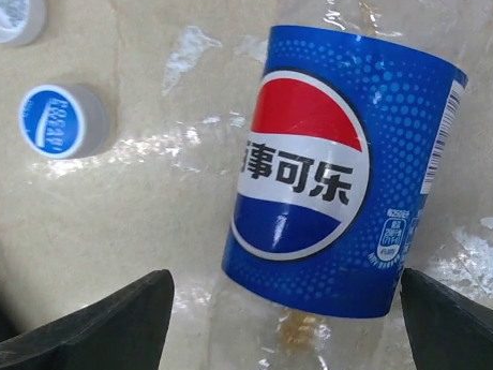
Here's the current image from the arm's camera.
Which side of the Pepsi bottle at pixel 372,43 needs a block so the white cap at pixel 62,118 can't slide sideways into it, right or left, from the camera's view?
left

Which side of the Pepsi bottle at pixel 372,43 needs a block so the white cap at pixel 62,118 can't slide sideways into it, right or left, from the camera's view?
left

